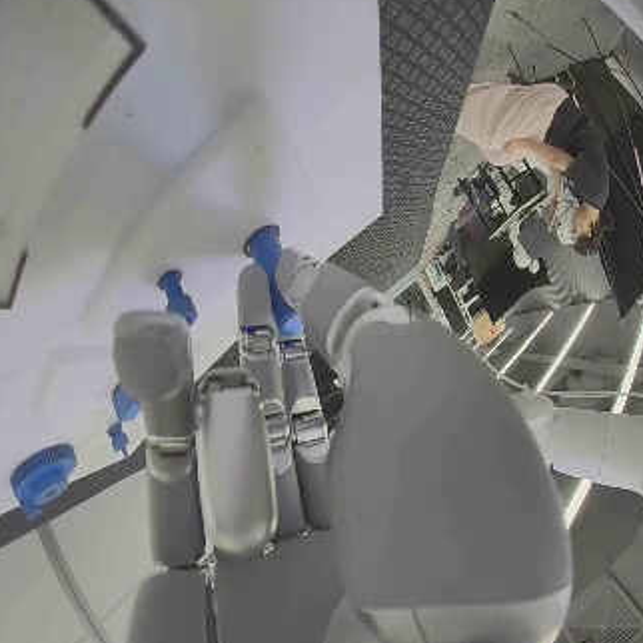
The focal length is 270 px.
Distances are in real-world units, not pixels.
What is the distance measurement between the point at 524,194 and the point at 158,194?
9.188 feet

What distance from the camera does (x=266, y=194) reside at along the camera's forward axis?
0.389ft

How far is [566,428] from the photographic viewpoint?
0.280m

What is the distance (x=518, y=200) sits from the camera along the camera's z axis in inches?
77.35

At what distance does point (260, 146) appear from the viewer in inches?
3.74

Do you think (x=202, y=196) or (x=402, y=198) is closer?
(x=202, y=196)

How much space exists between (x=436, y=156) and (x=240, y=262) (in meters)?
0.167

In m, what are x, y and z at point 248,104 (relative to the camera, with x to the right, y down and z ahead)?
(-0.025, -0.057, 0.078)

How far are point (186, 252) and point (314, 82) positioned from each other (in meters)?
0.076

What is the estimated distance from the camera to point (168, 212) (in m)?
0.089

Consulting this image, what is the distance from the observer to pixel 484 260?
2.741m

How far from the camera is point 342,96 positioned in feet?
0.322

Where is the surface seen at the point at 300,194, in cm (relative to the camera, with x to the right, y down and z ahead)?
(-1.1, -5.3, 13.5)

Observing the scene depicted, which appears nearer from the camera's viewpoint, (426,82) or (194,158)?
(194,158)

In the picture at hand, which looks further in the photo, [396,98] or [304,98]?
[396,98]

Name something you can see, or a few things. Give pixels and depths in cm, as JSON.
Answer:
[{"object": "small blue peg", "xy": [264, 256], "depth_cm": 13.0}]

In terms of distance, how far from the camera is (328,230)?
0.189 metres

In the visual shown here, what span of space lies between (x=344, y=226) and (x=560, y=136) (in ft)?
4.938
